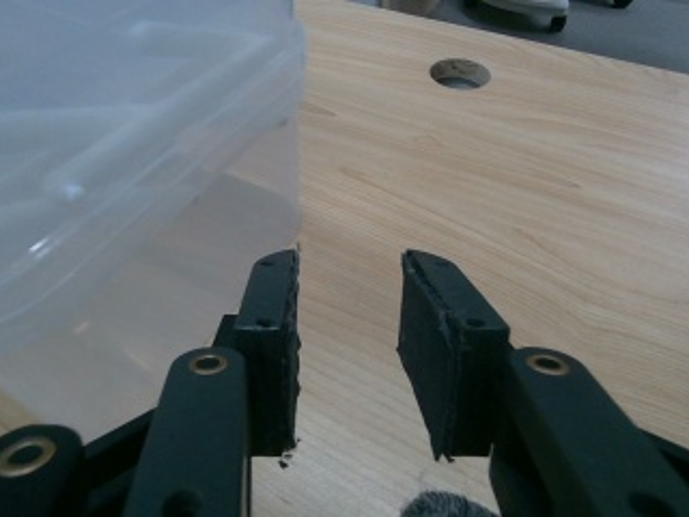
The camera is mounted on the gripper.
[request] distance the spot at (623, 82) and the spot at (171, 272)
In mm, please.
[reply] ~376 mm.
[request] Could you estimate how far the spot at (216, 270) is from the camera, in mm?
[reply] ~256 mm.
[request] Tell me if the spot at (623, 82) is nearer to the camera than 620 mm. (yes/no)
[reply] Yes.
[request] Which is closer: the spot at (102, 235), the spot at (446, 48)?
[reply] The spot at (102, 235).
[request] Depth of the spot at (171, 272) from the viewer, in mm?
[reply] ~256 mm.
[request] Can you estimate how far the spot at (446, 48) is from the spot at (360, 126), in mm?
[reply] ~142 mm.
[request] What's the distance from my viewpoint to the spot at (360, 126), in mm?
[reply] ~347 mm.
